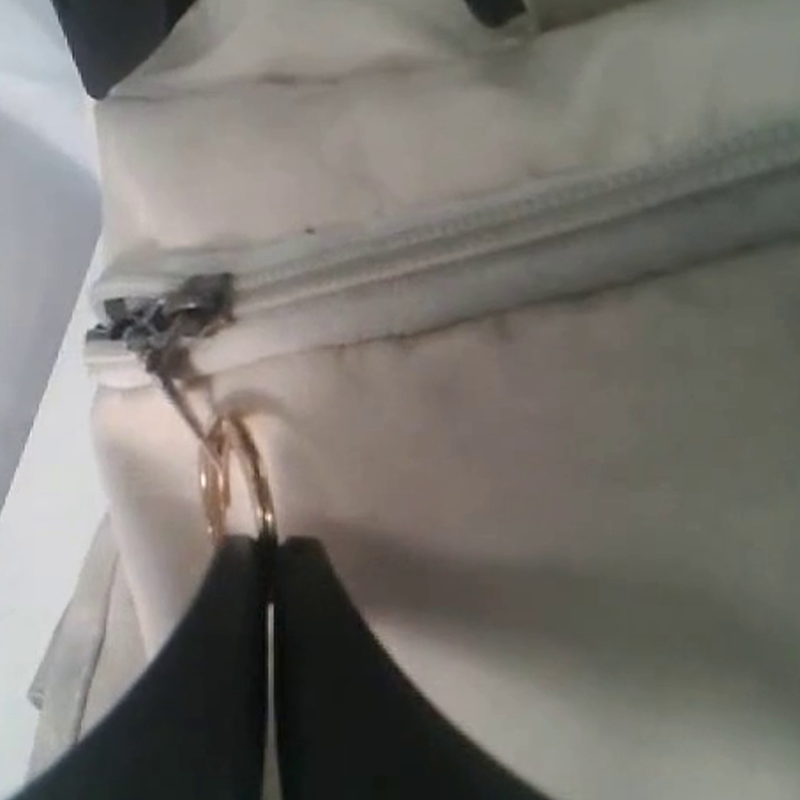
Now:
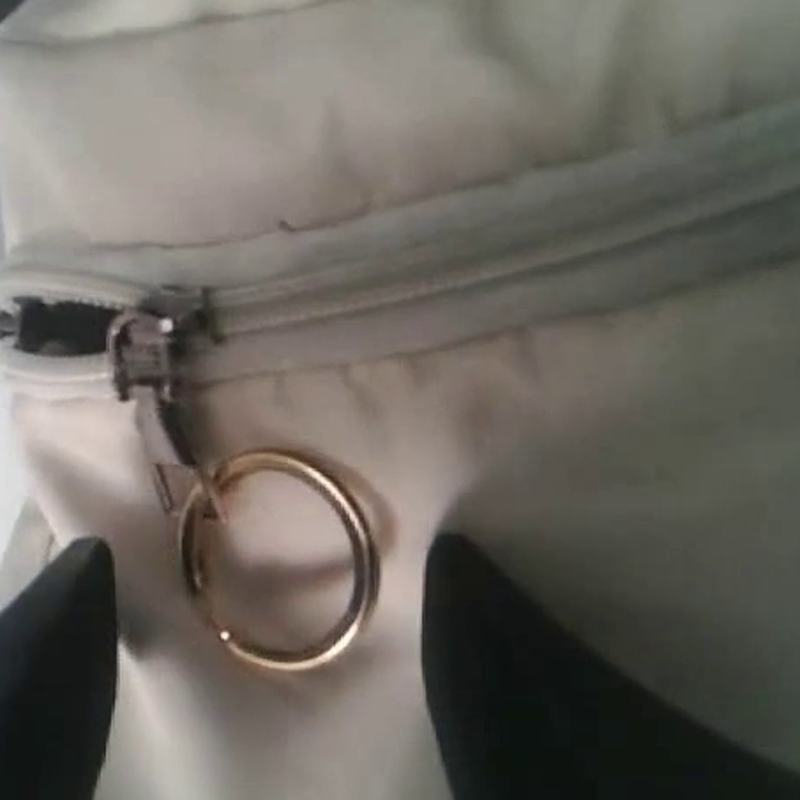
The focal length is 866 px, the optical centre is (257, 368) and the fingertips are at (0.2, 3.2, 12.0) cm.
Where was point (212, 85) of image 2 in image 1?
[269, 125]
